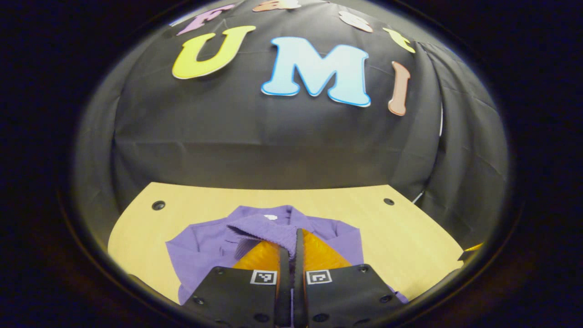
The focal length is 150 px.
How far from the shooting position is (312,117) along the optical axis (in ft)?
1.535

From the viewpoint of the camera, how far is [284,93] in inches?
16.82

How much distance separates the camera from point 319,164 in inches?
21.55

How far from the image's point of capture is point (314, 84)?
412 millimetres

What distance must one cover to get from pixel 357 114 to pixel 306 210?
0.435m

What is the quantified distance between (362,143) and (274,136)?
1.137ft

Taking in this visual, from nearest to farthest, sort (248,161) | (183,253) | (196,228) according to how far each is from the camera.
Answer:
(183,253) → (196,228) → (248,161)

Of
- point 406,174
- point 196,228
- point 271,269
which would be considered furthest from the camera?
point 406,174

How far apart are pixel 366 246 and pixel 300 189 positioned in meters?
0.355

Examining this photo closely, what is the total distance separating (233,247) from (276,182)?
1.102ft

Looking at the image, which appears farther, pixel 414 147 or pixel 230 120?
pixel 414 147

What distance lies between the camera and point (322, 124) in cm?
48.1

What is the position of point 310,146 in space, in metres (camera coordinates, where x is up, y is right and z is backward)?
(0.086, 0.070, -0.513)

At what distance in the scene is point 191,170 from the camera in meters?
0.511

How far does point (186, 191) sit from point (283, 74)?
0.613m

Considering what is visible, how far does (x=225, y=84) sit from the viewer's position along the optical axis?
1.331 feet

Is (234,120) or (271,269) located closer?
(271,269)

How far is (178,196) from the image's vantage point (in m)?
0.417

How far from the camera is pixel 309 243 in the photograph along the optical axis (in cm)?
10.8

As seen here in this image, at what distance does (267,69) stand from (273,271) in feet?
1.881

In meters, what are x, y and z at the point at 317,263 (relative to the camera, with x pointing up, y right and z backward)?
(-0.072, 0.017, -0.076)

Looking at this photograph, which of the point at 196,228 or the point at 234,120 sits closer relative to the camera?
the point at 196,228

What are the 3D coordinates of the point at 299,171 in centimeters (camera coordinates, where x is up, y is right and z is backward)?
(-1.5, 3.5, -55.1)
